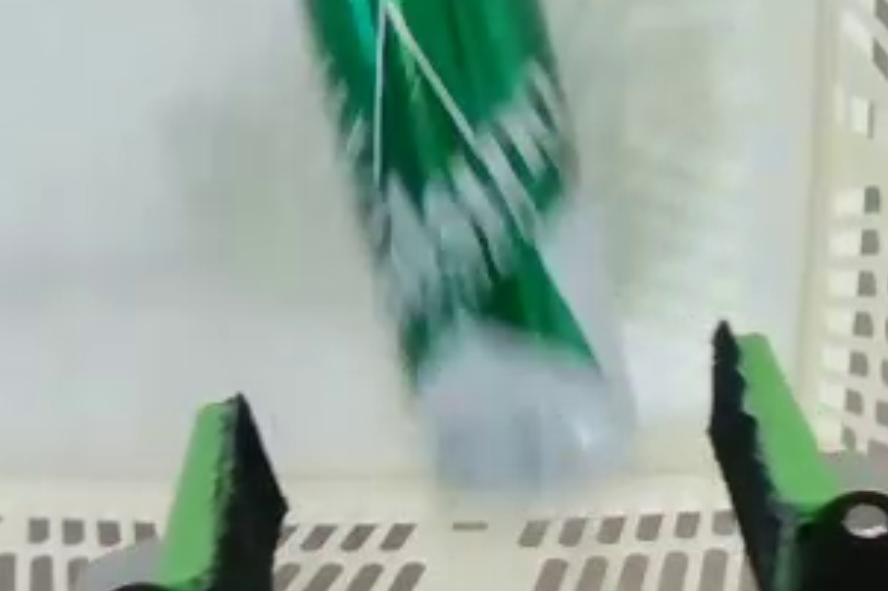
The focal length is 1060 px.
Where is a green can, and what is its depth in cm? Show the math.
Pixel: (448, 163)
Edges: (364, 234), (576, 181)
Span in pixels = √((576 - 364)² + (234 - 181)²) = 219 px
True span ≈ 5.3 cm
Distance from the camera = focal length × true span / span in pixels = 1060 × 5.3 / 219 = 25.7 cm
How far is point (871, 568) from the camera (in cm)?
9.1
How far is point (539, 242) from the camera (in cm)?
25.2
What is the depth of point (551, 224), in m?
0.25
